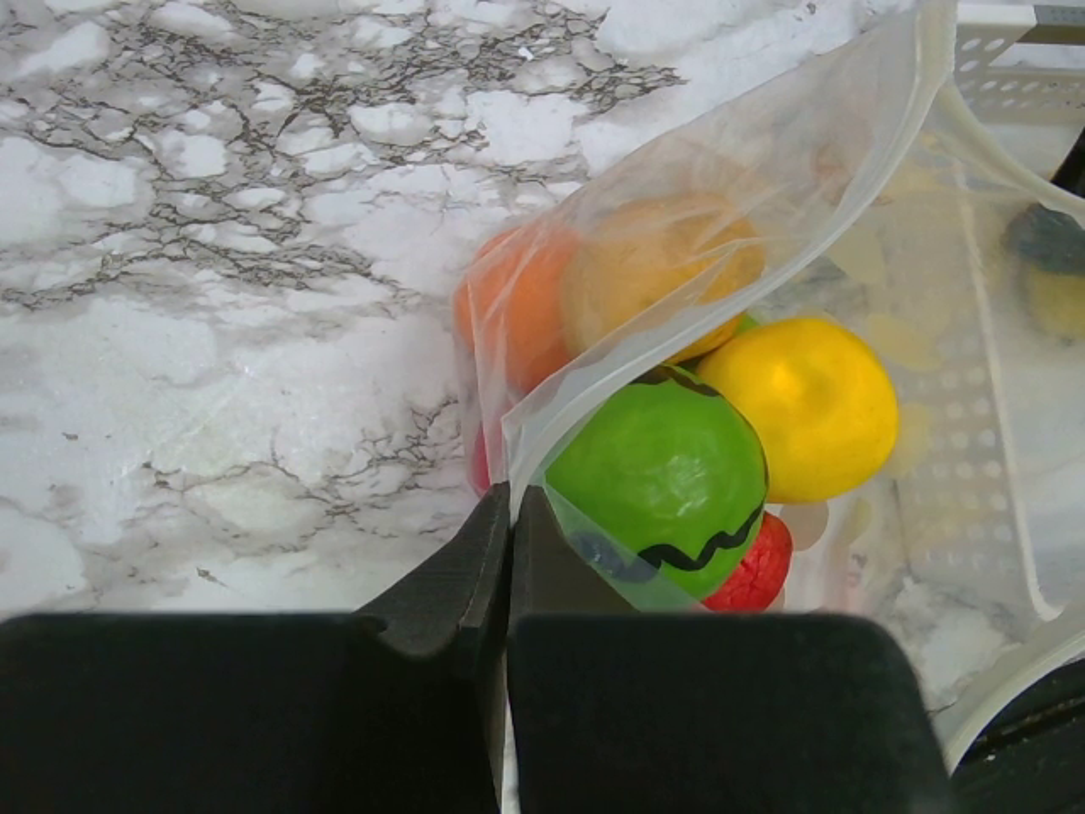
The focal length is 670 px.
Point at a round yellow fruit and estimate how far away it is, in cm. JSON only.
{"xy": [804, 380], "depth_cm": 23.0}
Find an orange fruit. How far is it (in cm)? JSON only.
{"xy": [529, 329], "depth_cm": 24.7}
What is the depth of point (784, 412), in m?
0.228
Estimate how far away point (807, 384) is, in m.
0.230
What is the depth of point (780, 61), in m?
0.389
